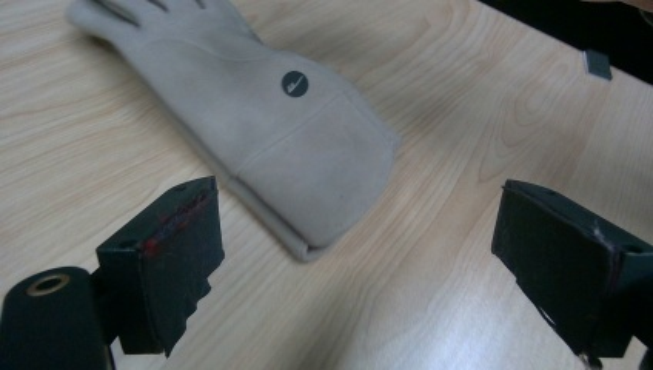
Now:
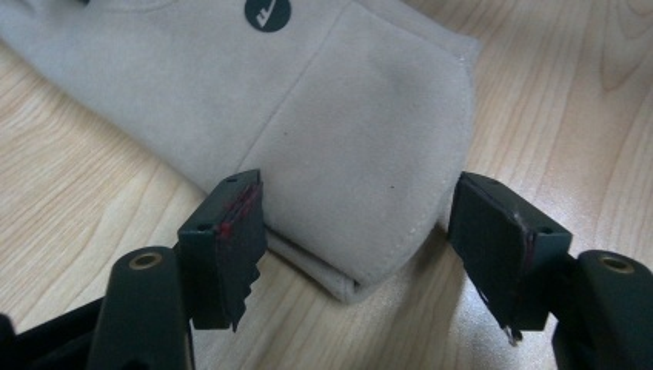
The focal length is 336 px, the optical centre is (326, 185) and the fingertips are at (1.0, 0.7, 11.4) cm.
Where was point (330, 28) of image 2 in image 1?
[326, 104]
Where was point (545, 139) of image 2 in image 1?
[440, 200]
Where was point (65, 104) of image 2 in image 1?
[147, 115]
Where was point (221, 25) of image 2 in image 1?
[266, 84]
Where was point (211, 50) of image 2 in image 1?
[257, 96]
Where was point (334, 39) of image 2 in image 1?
[327, 110]
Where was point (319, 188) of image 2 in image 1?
[300, 184]
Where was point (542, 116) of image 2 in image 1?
[441, 187]
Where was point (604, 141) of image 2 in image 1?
[472, 208]
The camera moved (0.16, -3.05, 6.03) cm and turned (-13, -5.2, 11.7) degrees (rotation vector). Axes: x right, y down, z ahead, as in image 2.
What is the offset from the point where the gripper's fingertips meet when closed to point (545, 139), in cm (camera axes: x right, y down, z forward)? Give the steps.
Same point in image 1: (440, 200)
Lens distortion: small
Corrected for the turn = (440, 200) rotated by (13, 5.2, -11.7) degrees = (471, 94)
Disparity in x = 471 - 545 = -74 px
Pixels from centre = 471 - 326 = 145 px
Depth = (focal length × move right - pixels from centre × move ahead) / disparity = (336 × 0.16 - 145 × 6.03) / (-74) = (53.76 - 874.35) / (-74) = -820.59 / (-74) = 11.1 cm
Right of the camera = (x - centre x) × depth / focal length = (545 - 326) × 11.1 / 336 = 7.2 cm
Down from the camera = (y - centre y) × depth / focal length = (139 - 185) × 11.1 / 336 = -1.5 cm
From the fingertips = (right, down, depth) - fingertips = (7.2, -1.5, 11.1) - (1.0, 0.7, 11.4) = (6.2, -2.2, -0.3) cm
Would closing now pinch that exact spot? no
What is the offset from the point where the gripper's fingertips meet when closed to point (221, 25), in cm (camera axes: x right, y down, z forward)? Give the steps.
Same point in image 1: (266, 84)
Lens distortion: small
Corrected for the turn = (266, 84) rotated by (13, 5.2, -11.7) degrees = (264, 9)
Disparity in x = 264 - 221 = 43 px
Pixels from centre = 264 - 326 = -62 px
Depth = (focal length × move right - pixels from centre × move ahead) / disparity = (336 × 0.16 - (-62) × 6.03) / 43 = (53.76 - (-373.86)) / 43 = 427.62 / 43 = 9.9 cm
Right of the camera = (x - centre x) × depth / focal length = (221 - 326) × 9.9 / 336 = -3.1 cm
Down from the camera = (y - centre y) × depth / focal length = (25 - 185) × 9.9 / 336 = -4.7 cm
From the fingertips = (right, down, depth) - fingertips = (-3.1, -4.7, 9.9) - (1.0, 0.7, 11.4) = (-4.1, -5.4, -1.5) cm
Would closing now pinch that exact spot? no
